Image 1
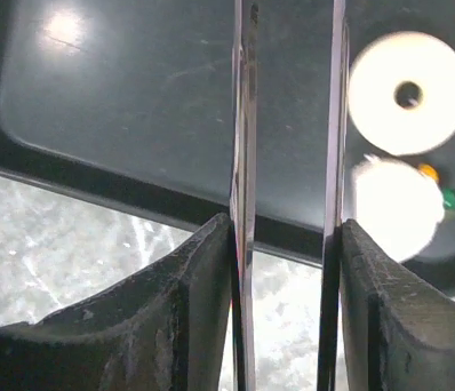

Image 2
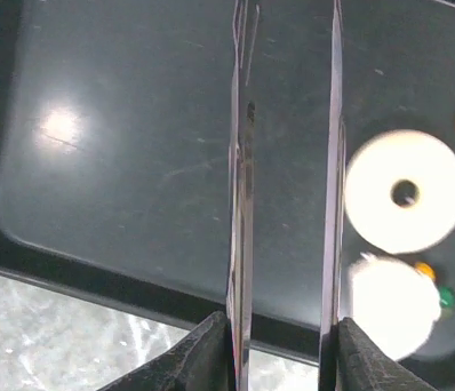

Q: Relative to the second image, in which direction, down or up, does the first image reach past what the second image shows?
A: Down
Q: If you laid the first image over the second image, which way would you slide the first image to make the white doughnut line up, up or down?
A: Down
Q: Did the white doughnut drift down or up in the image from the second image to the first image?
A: Up
